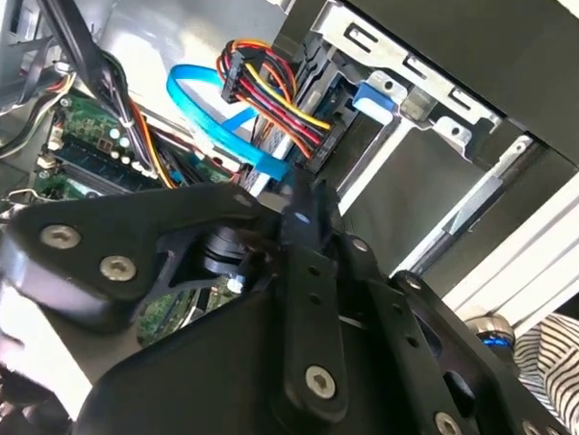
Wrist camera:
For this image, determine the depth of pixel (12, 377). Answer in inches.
roughly 12.6 inches

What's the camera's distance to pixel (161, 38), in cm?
roughly 28.5 centimetres

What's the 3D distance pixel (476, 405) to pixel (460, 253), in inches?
roughly 3.7 inches

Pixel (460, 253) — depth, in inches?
roughly 6.9 inches

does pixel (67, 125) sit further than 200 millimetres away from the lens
yes

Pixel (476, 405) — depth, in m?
roughly 0.090 metres

